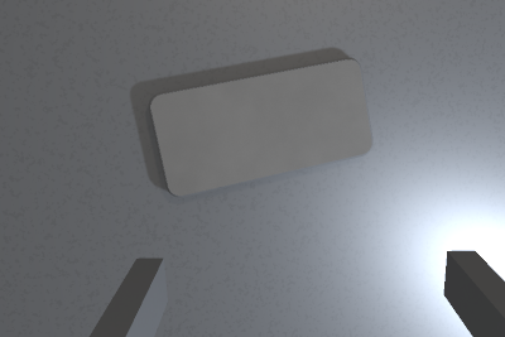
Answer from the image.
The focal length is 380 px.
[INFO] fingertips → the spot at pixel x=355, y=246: 186 millimetres
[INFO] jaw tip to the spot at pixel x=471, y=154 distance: 239 millimetres
